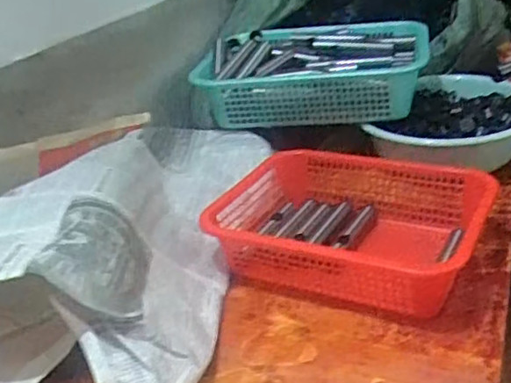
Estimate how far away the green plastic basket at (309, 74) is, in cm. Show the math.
Edge pixels: (188, 80), (427, 64)
True span ≈ 38.5 cm
Span in the image = √((427 − 188)² + (80 − 64)²) = 240 px
Focal length ≈ 600 px
Depth = focal length × true span ÷ span in the image = 600 × 38.5 ÷ 240 = 96.2 cm
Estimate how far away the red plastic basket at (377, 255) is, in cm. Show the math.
Edge pixels: (217, 197), (472, 255)
True span ≈ 34.2 cm
Span in the image = √((472 − 217)² + (255 − 197)²) = 262 px
Depth = focal length × true span ÷ span in the image = 600 × 34.2 ÷ 262 = 78.3 cm
